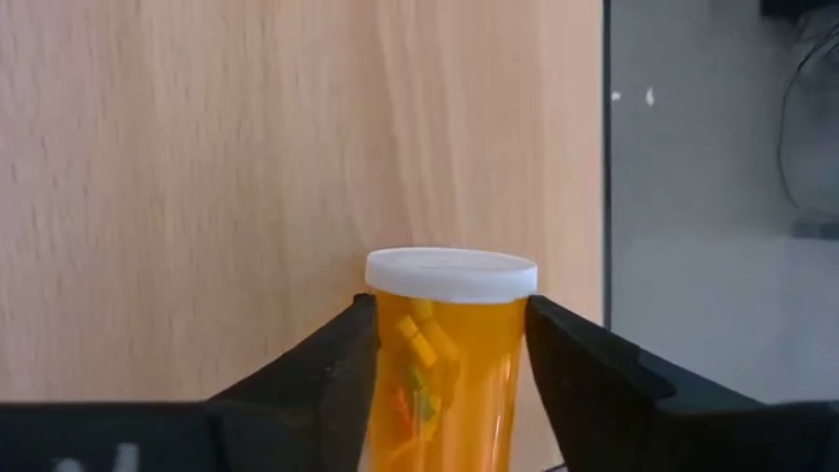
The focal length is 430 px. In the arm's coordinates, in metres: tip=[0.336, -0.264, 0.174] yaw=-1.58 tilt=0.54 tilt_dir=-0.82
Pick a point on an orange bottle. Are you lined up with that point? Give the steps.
Orange bottle: pixel (450, 354)
Where the gripper would land: (458, 310)
Gap right in the image ≈ -0.008 m
Gap up in the image ≈ -0.008 m
Image right, in the arm's axes = (cos(yaw), sin(yaw)) = (cos(-1.58), sin(-1.58)) = (-0.009, -1.000)
Image up, in the arm's axes = (-sin(yaw), cos(yaw)) = (1.000, -0.009)
Move = gap right × image right + gap up × image up = -0.008 × (-0.009, -1.000) + (-0.008) × (1.000, -0.009) = (-0.008, 0.008) m
Target = tip + move = (0.336, -0.264) + (-0.008, 0.008) = (0.328, -0.256) m
Length of the move = √((-0.008)² + 0.008²) = 0.011 m
Lined up (within 0.02 m)? 0.011 < 0.02, so yes
